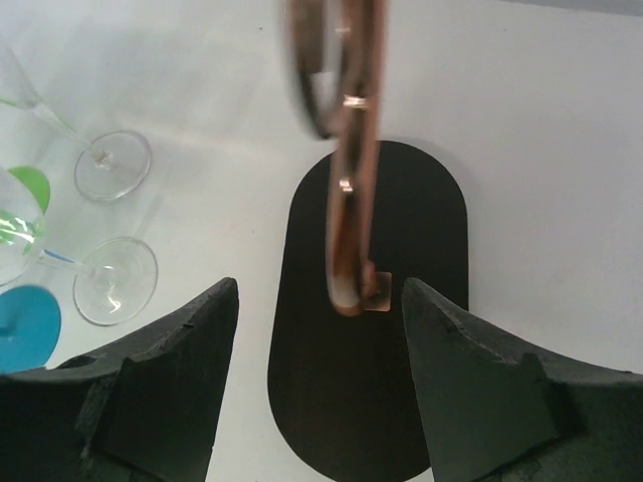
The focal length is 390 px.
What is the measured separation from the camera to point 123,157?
33.6 cm

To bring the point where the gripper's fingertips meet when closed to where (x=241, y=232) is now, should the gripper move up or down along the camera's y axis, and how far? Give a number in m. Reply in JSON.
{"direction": "up", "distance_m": 0.023}

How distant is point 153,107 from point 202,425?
1.067ft

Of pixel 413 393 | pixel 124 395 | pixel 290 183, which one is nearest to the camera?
pixel 124 395

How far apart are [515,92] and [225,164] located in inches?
9.36

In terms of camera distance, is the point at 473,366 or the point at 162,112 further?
the point at 162,112

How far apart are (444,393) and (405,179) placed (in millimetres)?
197

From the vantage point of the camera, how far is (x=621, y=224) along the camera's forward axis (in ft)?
0.853

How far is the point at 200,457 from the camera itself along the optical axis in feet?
0.337

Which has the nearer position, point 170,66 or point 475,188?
point 475,188

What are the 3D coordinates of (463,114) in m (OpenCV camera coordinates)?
(0.109, -0.098, 0.305)

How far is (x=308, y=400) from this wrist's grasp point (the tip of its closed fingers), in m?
0.120

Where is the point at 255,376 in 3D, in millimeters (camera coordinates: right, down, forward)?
(-46, 90, 261)

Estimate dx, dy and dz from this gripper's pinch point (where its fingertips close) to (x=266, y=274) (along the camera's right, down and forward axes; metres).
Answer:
(-0.040, 0.008, 0.135)

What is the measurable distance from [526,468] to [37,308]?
0.348 meters

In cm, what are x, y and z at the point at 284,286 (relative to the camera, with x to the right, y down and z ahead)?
(-2.7, 3.1, 26.6)

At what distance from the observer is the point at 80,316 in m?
0.295

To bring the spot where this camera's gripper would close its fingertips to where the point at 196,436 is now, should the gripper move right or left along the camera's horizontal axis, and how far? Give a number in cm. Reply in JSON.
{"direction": "left", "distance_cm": 3.1}

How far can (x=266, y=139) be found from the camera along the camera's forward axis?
32.3 cm

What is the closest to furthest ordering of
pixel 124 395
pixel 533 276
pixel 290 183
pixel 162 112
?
pixel 124 395 → pixel 533 276 → pixel 290 183 → pixel 162 112

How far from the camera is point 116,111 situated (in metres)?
0.358

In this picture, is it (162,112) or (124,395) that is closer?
(124,395)

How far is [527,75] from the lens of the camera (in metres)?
0.309

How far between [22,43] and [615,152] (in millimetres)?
559

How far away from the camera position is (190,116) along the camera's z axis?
1.126 feet

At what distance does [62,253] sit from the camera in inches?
12.41

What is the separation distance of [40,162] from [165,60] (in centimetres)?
14.7
